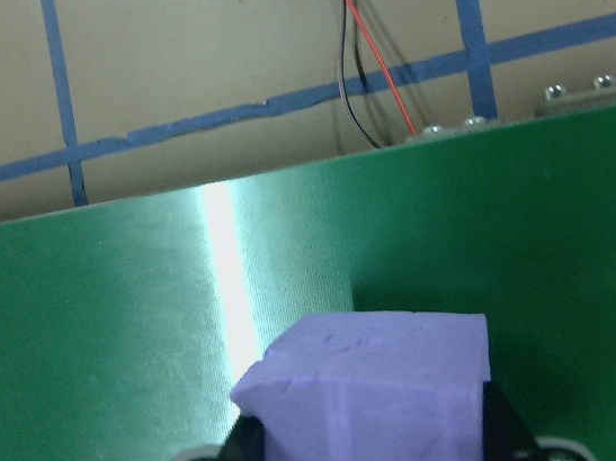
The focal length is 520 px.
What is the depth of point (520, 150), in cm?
16.5
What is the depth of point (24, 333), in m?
0.242
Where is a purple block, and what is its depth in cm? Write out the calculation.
Position in the image: (366, 400)
Opposite edges: (235, 401), (481, 401)
Apparent size = 481 - 235 = 246 px
Physical size ≈ 6.3 cm
Distance from the camera = focal length × physical size / apparent size = 520 × 6.3 / 246 = 13.3 cm
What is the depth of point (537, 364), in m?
0.170
